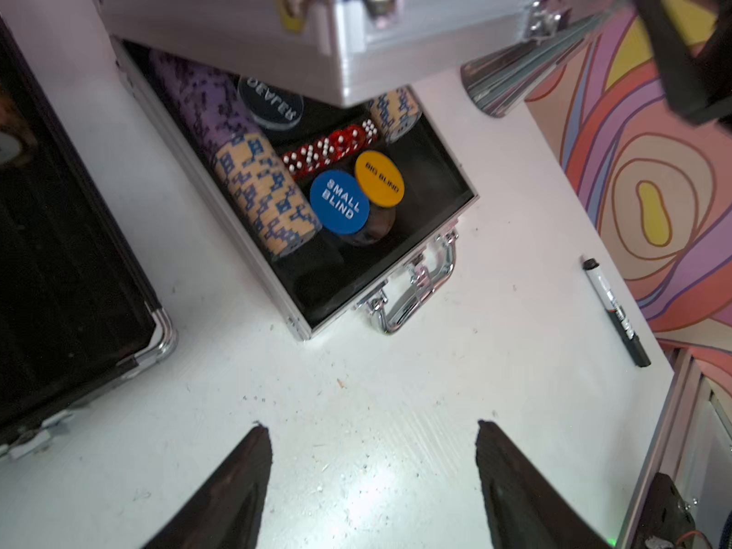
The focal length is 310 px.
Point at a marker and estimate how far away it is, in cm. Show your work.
Location: (589, 264)
Edges: (586, 258), (645, 366)
Apparent span = √((645 − 586)² + (366 − 258)²) = 123 px
Real span ≈ 14.6 cm
Depth = focal length × real span / apparent span = 310 × 14.6 / 123 = 36.8 cm
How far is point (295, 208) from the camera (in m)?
0.179
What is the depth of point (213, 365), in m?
0.188
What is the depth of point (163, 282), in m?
0.186
